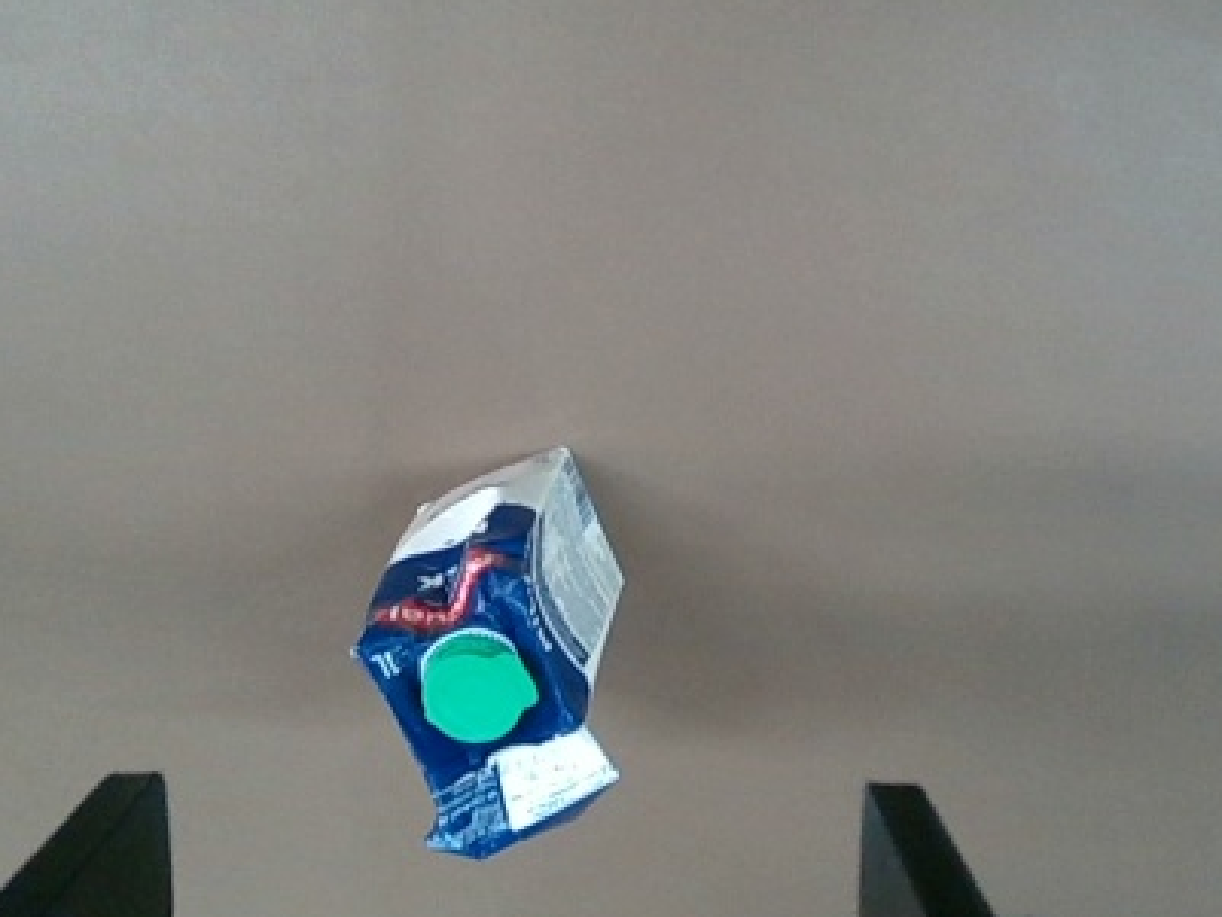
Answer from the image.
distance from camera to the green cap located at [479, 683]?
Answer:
about 346 mm
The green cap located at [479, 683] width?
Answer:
about 34 mm
